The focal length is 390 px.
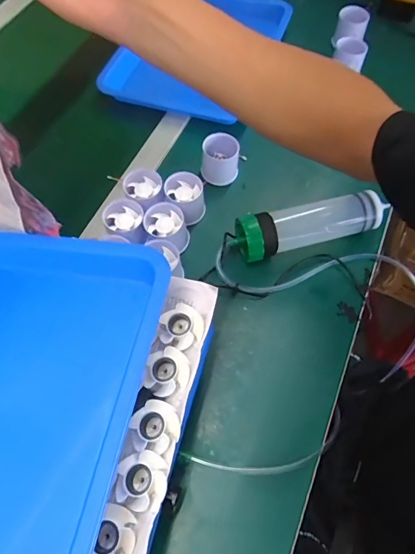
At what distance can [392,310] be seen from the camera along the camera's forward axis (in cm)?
106.7

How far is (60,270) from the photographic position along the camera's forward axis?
1.294 feet

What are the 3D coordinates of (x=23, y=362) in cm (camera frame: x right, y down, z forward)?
(-19.3, 9.0, 42.0)

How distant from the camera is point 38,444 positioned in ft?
1.319

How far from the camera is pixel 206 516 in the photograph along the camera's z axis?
1.322ft

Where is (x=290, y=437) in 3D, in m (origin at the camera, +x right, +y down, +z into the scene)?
(0.095, 0.184, 0.441)

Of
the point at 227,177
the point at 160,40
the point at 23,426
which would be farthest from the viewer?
the point at 227,177

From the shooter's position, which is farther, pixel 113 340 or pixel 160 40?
pixel 113 340

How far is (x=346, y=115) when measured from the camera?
13.41 inches

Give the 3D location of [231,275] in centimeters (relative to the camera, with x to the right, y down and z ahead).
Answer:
(3.2, -0.1, 50.7)

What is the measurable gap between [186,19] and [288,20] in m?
0.584

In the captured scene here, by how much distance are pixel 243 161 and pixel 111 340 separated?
349 mm

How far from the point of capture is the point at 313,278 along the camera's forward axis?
1.673 ft

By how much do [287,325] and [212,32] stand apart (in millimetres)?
337

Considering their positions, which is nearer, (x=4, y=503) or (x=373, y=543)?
(x=4, y=503)

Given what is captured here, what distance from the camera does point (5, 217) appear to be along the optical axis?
1.302 feet

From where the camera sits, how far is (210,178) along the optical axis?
0.586 metres

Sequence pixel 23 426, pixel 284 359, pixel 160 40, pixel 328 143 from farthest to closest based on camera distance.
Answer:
pixel 284 359, pixel 23 426, pixel 328 143, pixel 160 40

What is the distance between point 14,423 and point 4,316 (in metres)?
0.110

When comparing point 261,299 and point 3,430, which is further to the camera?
point 261,299

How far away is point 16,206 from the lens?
379mm

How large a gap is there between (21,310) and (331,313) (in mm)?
367

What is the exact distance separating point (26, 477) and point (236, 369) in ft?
0.784
